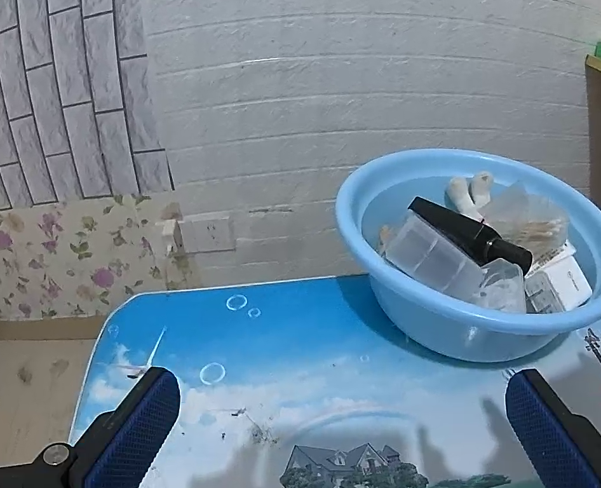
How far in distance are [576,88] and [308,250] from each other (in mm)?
734

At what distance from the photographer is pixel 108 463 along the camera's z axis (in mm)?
68

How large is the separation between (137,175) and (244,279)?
0.356 metres

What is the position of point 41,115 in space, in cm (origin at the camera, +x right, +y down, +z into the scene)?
(-53.5, -26.1, 63.8)

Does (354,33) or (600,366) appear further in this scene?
(354,33)

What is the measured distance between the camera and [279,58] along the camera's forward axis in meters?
0.631

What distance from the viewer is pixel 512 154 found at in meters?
0.766

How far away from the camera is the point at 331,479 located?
22.2cm

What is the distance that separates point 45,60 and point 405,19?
677mm

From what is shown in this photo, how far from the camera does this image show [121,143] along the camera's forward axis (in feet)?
2.301

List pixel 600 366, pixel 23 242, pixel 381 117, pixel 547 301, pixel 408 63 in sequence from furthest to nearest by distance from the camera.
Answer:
1. pixel 23 242
2. pixel 381 117
3. pixel 408 63
4. pixel 600 366
5. pixel 547 301

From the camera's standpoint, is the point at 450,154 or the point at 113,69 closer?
the point at 450,154

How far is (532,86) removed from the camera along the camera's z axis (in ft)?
2.180

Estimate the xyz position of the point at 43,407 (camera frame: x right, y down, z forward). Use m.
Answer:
(-0.723, 0.435, 0.836)

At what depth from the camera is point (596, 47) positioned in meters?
0.593

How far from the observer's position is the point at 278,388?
0.285 m

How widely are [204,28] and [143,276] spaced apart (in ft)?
1.941

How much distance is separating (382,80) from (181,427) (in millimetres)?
643

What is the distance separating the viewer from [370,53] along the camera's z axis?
632 mm

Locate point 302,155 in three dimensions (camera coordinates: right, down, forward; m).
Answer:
(0.002, -0.172, 0.752)

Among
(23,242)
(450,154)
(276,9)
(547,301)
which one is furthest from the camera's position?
(23,242)

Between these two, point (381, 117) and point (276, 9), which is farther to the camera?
point (381, 117)

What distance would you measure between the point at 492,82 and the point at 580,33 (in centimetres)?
25.6
